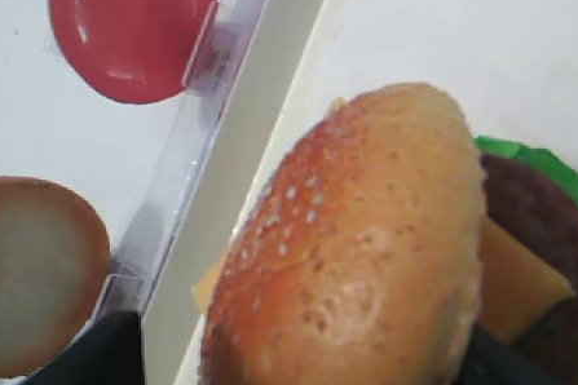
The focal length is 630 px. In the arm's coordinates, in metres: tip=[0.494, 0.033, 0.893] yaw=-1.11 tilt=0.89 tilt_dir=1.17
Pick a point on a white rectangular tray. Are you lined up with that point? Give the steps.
White rectangular tray: at (559, 35)
Where the gripper would land if it went straight down: (283, 350)
Offset right in the image ≈ 0.032 m
Offset up in the image ≈ 0.106 m
Image right, in the arm's axes = (cos(yaw), sin(yaw)) = (cos(-1.11), sin(-1.11)) = (0.445, -0.896)
Image up, in the arm's axes = (-sin(yaw), cos(yaw)) = (0.896, 0.445)
Move = offset right * image right + offset up * image up = 0.032 * (0.445, -0.896) + 0.106 * (0.896, 0.445) = (0.109, 0.018) m
Target = tip + move = (0.494, 0.033) + (0.109, 0.018) = (0.603, 0.051) m
Length of the move = sqrt(0.109^2 + 0.018^2) = 0.110 m
Lined up (within 0.02 m)? 0.110 >= 0.02, so no
